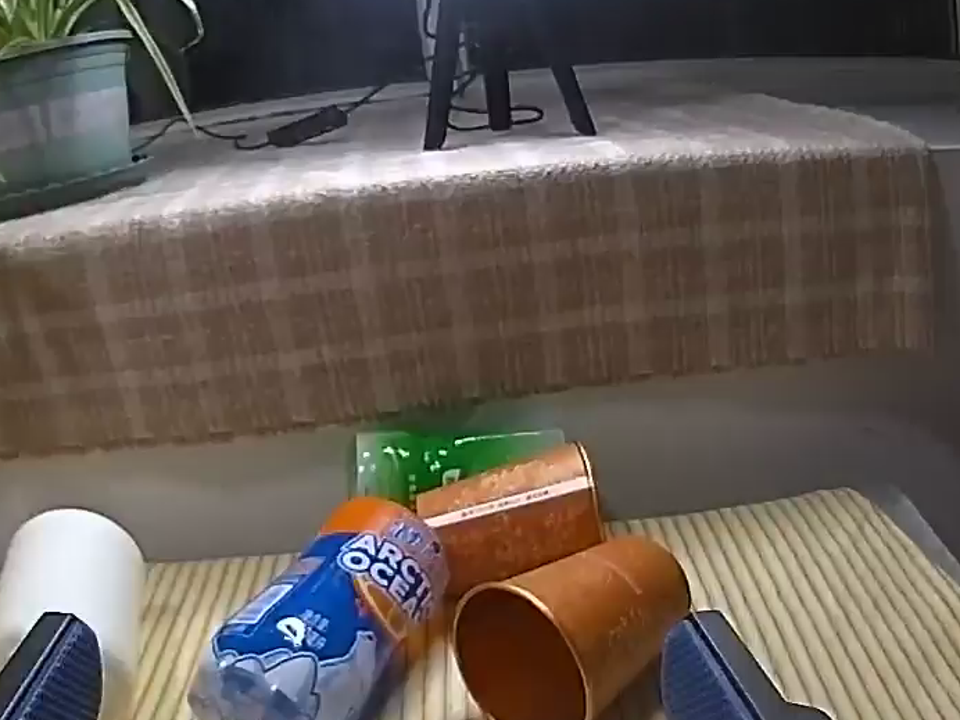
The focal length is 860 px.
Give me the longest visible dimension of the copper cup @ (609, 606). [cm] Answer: 9.9
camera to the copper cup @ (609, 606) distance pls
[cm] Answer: 30.8
